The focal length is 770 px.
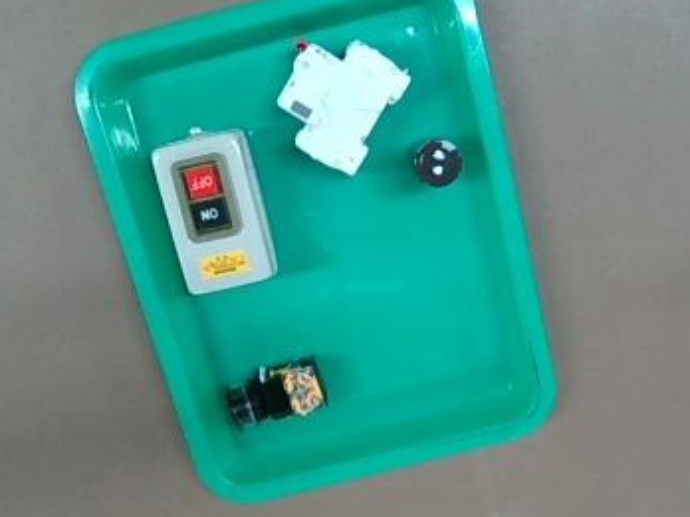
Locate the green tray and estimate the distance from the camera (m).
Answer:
(500, 284), 0.542 m

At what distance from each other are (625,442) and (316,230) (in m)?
0.285

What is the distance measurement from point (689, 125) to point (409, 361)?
0.843ft

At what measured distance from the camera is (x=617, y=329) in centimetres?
55.7

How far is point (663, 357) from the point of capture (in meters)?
0.561

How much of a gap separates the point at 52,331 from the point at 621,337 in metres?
0.416

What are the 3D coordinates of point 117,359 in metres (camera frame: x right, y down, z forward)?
(-0.166, 0.074, 0.564)

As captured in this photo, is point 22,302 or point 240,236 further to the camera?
point 22,302

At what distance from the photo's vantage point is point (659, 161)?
1.752 feet

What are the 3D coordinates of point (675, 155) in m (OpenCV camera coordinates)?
(0.231, -0.072, 0.533)

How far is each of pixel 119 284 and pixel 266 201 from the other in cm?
12.2

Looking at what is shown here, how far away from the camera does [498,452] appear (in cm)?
57.6

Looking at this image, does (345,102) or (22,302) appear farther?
(22,302)

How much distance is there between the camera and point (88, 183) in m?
0.540

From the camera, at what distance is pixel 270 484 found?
1.819 feet

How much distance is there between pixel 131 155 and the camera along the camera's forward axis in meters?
0.521

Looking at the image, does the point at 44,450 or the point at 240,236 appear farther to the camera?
the point at 44,450

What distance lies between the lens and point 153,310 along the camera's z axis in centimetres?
52.5
